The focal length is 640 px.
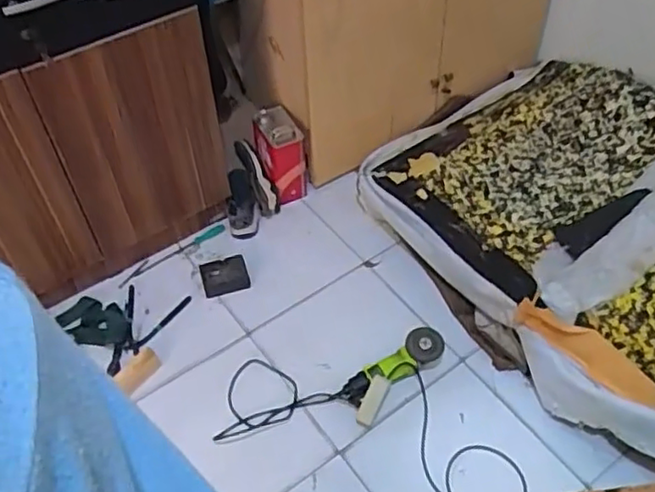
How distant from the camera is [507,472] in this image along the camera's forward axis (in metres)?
1.401

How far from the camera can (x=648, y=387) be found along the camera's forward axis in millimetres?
1354

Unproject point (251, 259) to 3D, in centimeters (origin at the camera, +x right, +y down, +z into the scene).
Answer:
(-20.8, 3.6, 173.3)

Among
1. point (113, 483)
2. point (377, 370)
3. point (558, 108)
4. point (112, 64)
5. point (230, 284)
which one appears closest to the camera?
point (113, 483)

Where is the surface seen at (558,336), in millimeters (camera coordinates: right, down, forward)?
(517, 202, 1424)

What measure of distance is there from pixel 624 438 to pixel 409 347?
49.4 centimetres

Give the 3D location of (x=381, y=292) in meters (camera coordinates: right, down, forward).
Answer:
(0.142, 0.121, 1.672)

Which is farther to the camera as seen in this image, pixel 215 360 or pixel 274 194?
pixel 274 194

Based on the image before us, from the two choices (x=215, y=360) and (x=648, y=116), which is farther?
(x=648, y=116)

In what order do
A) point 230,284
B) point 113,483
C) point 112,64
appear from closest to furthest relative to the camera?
point 113,483
point 112,64
point 230,284

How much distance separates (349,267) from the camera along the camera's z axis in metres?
1.732

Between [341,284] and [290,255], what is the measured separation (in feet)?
0.556

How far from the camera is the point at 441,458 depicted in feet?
4.649

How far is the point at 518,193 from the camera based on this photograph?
173.4cm

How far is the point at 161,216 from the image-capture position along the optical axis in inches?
65.69

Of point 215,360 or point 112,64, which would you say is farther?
point 215,360

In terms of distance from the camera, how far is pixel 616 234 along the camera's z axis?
60.31 inches

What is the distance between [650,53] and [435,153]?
0.706 metres

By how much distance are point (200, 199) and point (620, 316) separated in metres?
1.082

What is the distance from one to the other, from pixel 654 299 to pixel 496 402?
433 mm

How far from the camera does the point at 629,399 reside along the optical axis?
133.8 centimetres

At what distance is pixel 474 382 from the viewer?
153.9cm

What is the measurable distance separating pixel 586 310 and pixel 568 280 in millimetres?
81
